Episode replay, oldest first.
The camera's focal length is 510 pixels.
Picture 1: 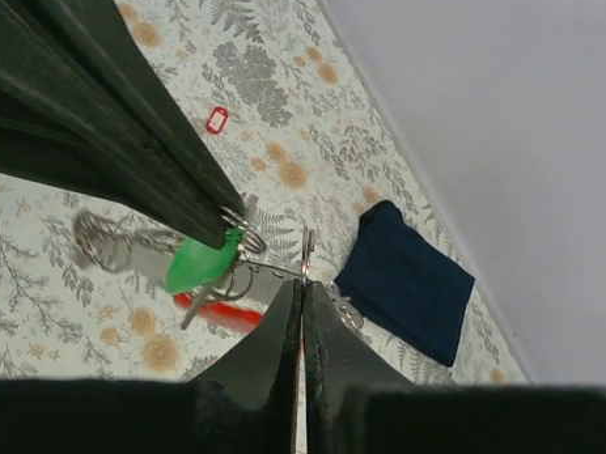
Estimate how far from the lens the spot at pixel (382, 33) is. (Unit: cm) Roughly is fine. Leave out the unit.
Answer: 86
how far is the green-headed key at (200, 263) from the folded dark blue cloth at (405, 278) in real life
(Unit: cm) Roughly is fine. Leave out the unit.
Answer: 65
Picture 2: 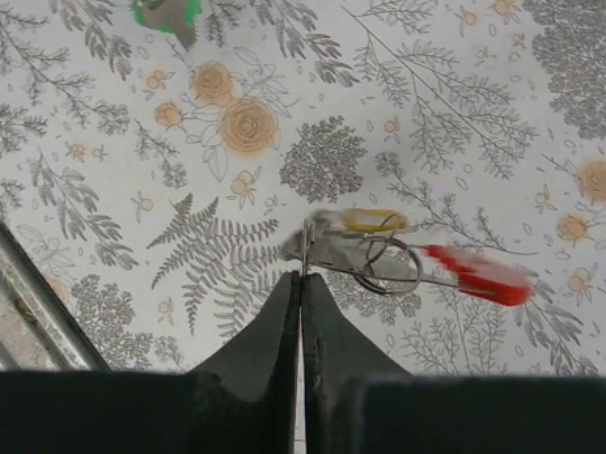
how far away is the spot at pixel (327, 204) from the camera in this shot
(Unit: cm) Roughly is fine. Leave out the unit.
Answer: 36
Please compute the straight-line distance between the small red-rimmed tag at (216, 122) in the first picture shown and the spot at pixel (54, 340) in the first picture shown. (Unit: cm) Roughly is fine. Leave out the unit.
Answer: 35
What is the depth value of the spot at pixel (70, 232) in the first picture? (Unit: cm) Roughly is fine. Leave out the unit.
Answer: 56
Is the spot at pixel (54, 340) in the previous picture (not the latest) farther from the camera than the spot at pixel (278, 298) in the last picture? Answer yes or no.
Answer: yes
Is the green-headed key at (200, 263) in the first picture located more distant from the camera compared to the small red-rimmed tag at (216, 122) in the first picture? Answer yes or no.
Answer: no
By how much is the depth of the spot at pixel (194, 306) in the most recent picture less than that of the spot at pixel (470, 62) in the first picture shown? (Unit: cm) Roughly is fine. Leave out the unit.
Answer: 40
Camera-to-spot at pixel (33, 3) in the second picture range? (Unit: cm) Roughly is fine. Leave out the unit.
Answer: 37
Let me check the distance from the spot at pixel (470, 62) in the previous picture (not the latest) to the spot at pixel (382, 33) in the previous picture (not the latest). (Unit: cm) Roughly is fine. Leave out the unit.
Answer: 17
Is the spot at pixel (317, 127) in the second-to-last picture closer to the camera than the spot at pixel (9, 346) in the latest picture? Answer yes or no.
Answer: no
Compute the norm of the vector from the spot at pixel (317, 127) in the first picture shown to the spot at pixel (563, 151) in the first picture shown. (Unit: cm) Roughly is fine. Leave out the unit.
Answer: 36
